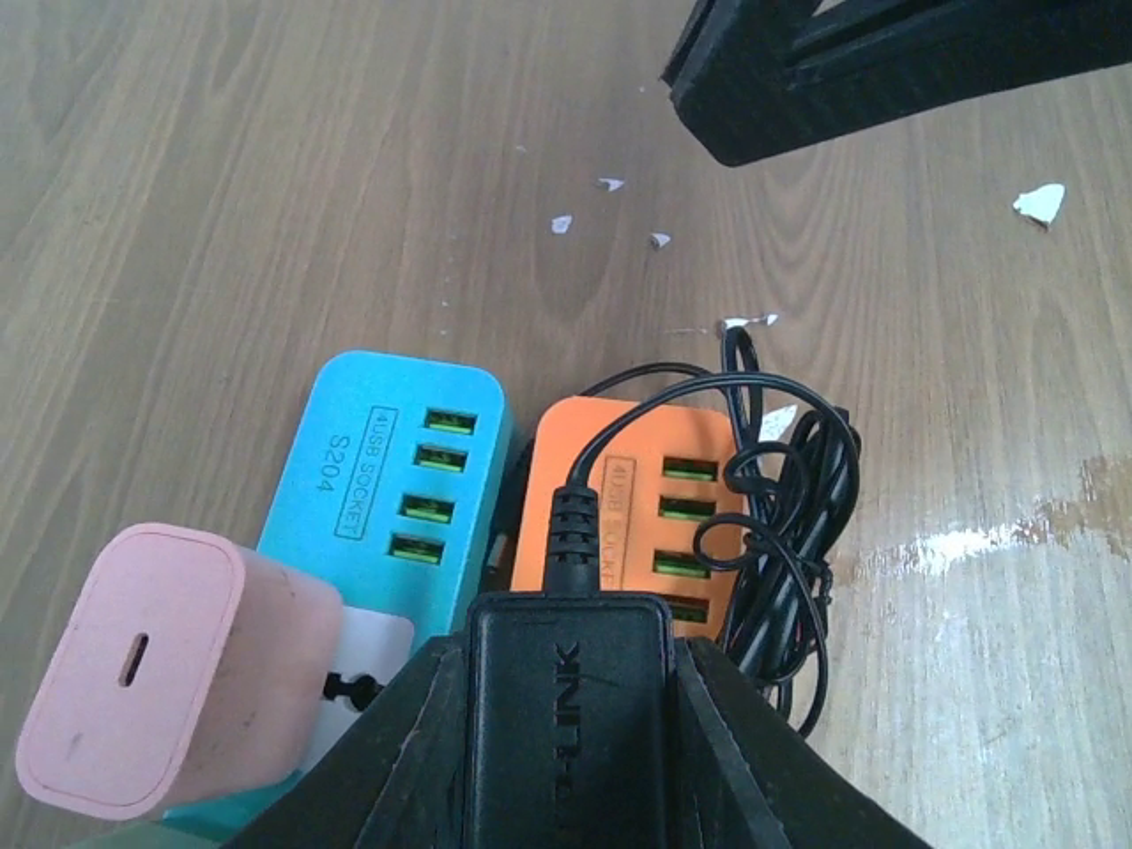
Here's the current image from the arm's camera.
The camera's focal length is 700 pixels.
Which way, right or left in the camera view, would the pink charger need to slide to close the horizontal gap with the teal power strip at pixel (382, 504)? Answer: right
To stretch a string straight from the camera to one object, which needs the longer string, the black plug adapter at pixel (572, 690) or the orange socket strip at pixel (658, 476)? Answer: the orange socket strip
If y increases upward from the bottom of the image, is the y of the teal power strip at pixel (382, 504) minus the y of the black plug adapter positive or negative? Answer: positive
Once the picture is given a quarter turn to the right, is the teal power strip at pixel (382, 504) positioned higher or lower than the orange socket strip at pixel (658, 476)? Answer: higher
Spin the picture half a turn in its own plane. Which side of the orange socket strip at pixel (658, 476) is the pink charger on then, left or right? Answer: right
